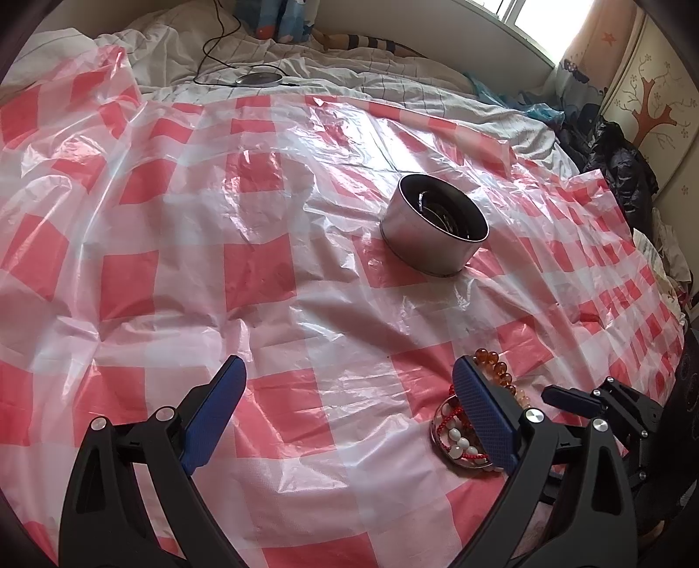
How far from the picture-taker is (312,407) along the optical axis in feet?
0.484

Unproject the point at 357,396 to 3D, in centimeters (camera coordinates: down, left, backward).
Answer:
(7.0, -0.7, -16.0)

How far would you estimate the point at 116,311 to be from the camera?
14.5 centimetres

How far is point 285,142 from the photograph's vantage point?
273 millimetres

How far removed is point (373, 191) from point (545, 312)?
23.6 cm

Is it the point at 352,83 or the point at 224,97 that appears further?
the point at 352,83

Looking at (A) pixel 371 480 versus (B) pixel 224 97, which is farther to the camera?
(B) pixel 224 97

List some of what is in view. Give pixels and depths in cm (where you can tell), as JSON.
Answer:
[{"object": "tin", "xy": [433, 225]}, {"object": "black cable", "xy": [207, 54]}, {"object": "checked sheet", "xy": [271, 271], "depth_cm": 19.7}]

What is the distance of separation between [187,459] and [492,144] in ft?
2.007

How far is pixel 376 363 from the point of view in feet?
0.586

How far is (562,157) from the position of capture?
658 mm

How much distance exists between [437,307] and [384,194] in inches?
5.69

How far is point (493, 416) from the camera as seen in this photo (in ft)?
0.236

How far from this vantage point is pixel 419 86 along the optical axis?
1.865 feet

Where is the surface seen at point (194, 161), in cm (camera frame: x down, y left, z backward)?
(-12.6, 15.7, -22.5)

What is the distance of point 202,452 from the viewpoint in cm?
6.5

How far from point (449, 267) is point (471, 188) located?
0.162m

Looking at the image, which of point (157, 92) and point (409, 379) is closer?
point (409, 379)
